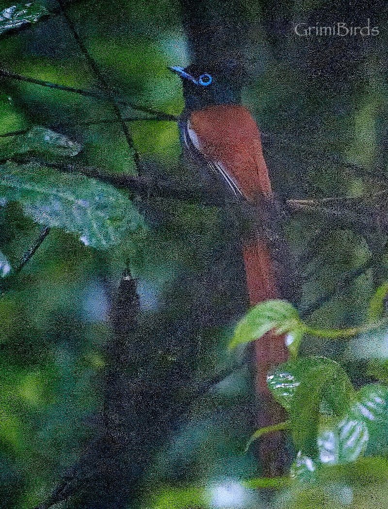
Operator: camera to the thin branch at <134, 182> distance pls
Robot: ~32.9 cm
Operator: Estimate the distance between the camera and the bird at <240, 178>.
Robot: ~33.1 cm
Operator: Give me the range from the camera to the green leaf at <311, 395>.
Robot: ~32.9 cm
